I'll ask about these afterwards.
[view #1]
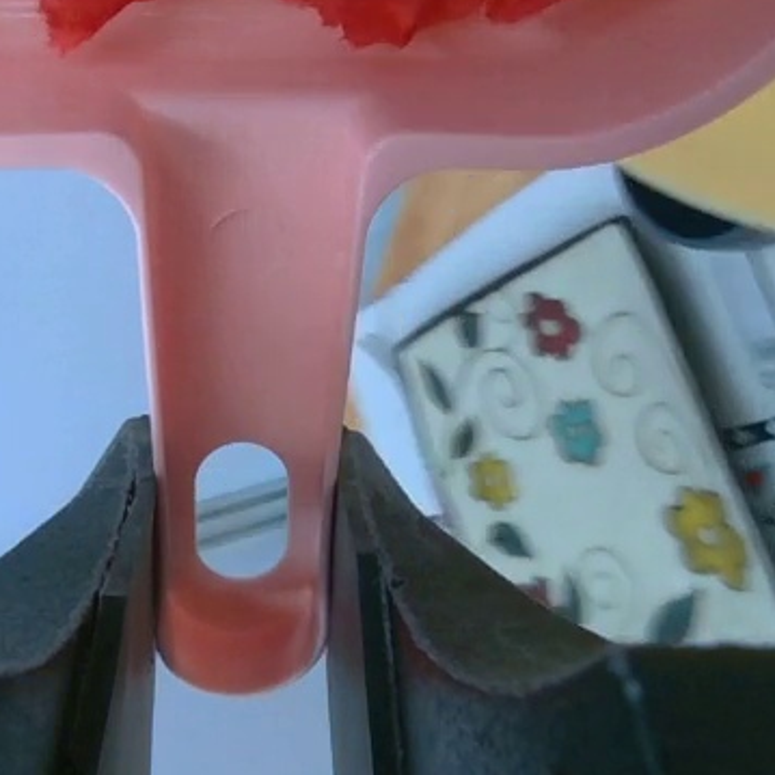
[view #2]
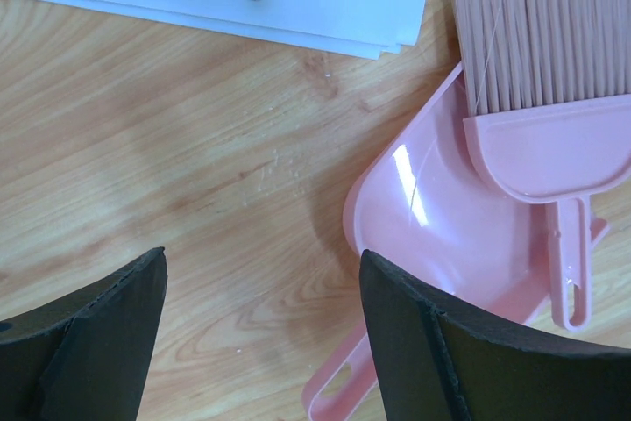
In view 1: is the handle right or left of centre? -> Left
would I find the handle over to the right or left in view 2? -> Right
